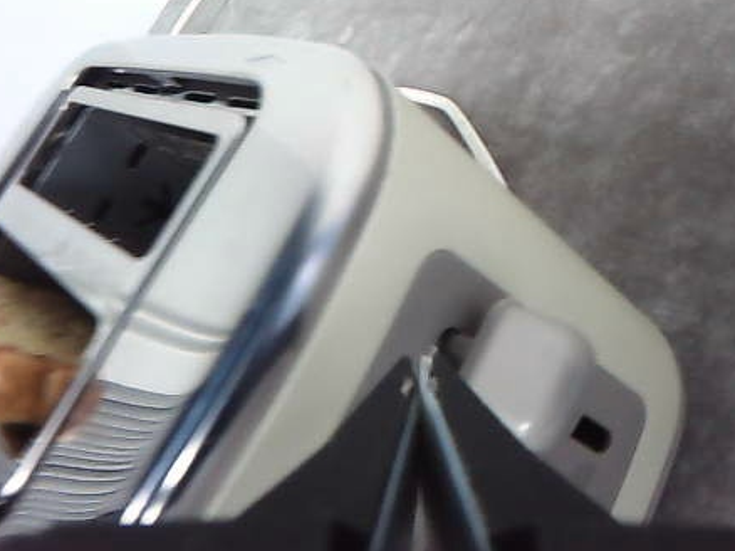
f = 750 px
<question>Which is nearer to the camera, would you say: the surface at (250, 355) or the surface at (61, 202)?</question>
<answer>That's the surface at (250, 355).</answer>
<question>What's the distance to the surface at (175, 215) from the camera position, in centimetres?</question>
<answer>Close to 18 centimeters.</answer>
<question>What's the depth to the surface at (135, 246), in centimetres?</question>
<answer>Close to 20 centimeters.</answer>
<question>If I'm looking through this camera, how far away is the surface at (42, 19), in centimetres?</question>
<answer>I'd estimate 92 centimeters.</answer>
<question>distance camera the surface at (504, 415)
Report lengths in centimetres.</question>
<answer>15 centimeters from the camera.</answer>
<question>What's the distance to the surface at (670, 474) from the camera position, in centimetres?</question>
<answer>Around 26 centimeters.</answer>
